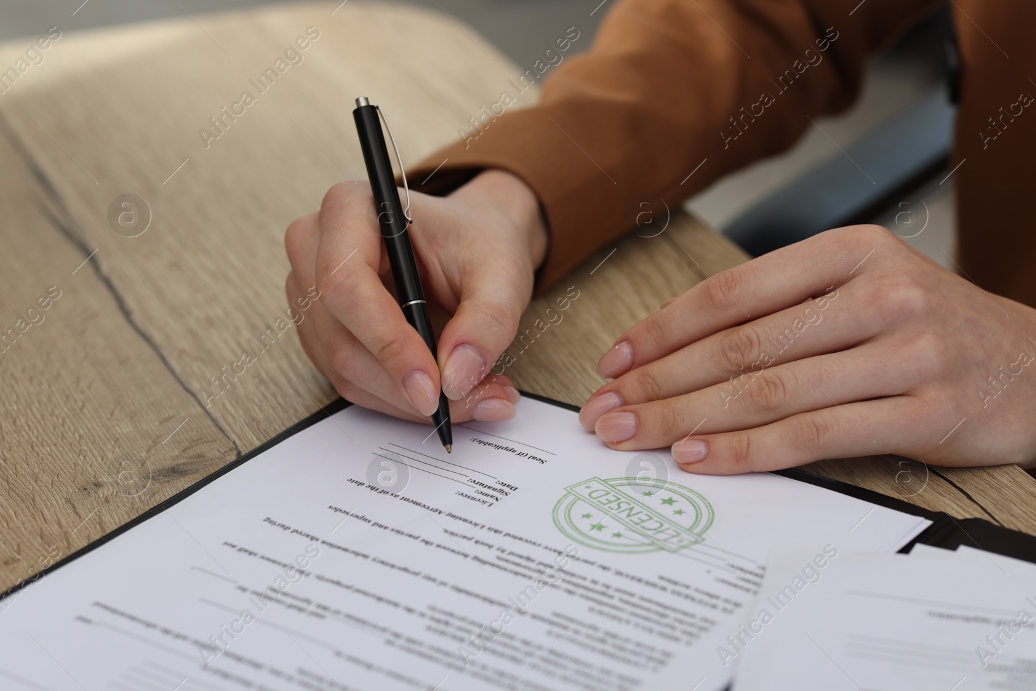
[request] Need to know the nearer one: the black ballpoint pen at pixel x=399, y=243 or the spot at x=458, y=592. Answer in a sentence.
[reply] For the black ballpoint pen at pixel x=399, y=243 versus the spot at x=458, y=592, closer to the camera is the spot at x=458, y=592.
[request] How far back from the lens is the spot at x=780, y=491 (inches)? Answer in a sentence.
[reply] The estimated depth of the spot at x=780, y=491 from the camera is 14.1 in.
[request] How far off is the spot at x=697, y=64 from whoever took this picture (inches)? Answer in a sentence.
[reply] From the lens, the spot at x=697, y=64 is about 20.2 in away.
[request] From this vantage point, how far off is the spot at x=156, y=293 (inches)? Answer in a sentence.
[reply] The camera is separated from the spot at x=156, y=293 by 18.6 in.
[request] Estimate, in the real 3D scene, the distance from the spot at x=458, y=592 to the black ballpoint pen at pixel x=399, y=243. Answer in inches. Reply in plain English.
[reply] Straight-line distance, the spot at x=458, y=592 to the black ballpoint pen at pixel x=399, y=243: 4.9 in.
[request] Using depth, how far is the spot at x=697, y=64 from the spot at x=156, y=293 (inches)? Answer in a sentence.
[reply] The estimated distance from the spot at x=156, y=293 to the spot at x=697, y=64 is 10.3 in.
